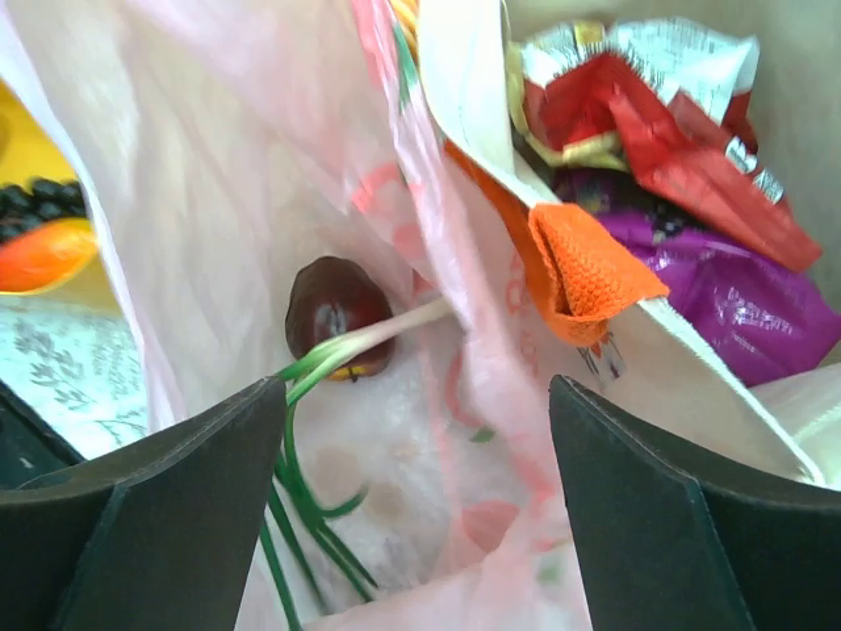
**Would pushing the dark red fruit seen at (334, 301) toward the purple packet seen at (764, 316) send it rightward in this image?**
Yes.

**Which would survive longer if the image were gradually cropped from the left: the dark red fruit seen at (334, 301) or the purple packet seen at (764, 316)?**
The purple packet.

